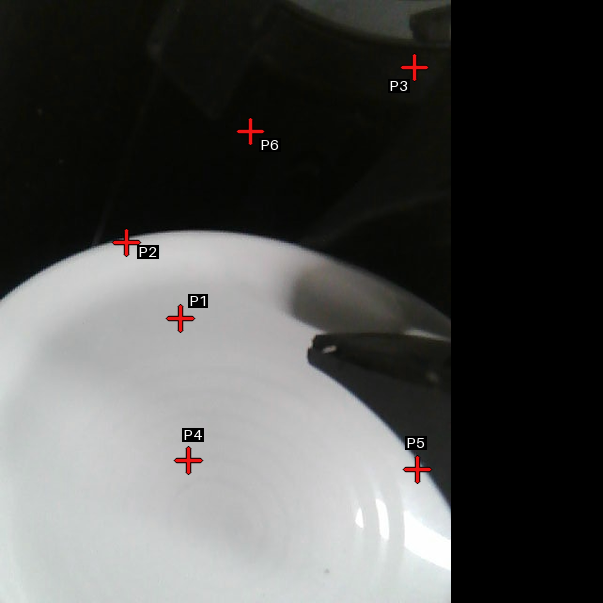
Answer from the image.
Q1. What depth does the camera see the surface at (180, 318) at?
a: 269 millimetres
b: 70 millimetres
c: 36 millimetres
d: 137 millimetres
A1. d

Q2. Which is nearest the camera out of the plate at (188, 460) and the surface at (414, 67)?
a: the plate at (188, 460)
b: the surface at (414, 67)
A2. b

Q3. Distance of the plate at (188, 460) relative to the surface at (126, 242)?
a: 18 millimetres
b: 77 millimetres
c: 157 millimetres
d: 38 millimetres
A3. b

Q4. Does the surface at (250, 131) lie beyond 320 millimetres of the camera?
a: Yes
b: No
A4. b

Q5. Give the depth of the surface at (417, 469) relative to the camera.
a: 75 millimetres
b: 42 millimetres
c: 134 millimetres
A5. c

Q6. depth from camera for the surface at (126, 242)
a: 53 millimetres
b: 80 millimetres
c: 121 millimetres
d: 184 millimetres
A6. c

